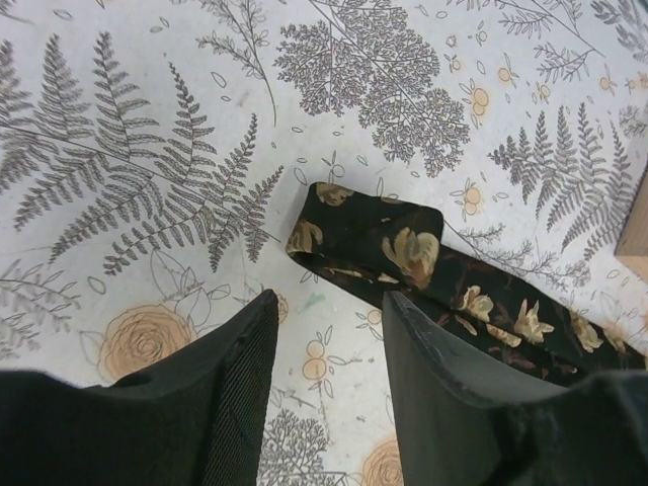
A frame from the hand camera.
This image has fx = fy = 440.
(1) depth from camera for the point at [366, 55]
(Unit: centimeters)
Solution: It's about 23.5 cm away.
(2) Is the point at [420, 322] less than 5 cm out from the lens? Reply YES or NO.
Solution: NO.
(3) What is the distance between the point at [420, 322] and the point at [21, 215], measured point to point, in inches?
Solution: It's about 6.6 in.
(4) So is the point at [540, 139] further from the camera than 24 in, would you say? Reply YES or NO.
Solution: NO.
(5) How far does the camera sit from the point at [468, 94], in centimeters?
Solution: It's roughly 25.7 cm from the lens.
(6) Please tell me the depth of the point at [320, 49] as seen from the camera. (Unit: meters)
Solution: Its depth is about 0.226 m.
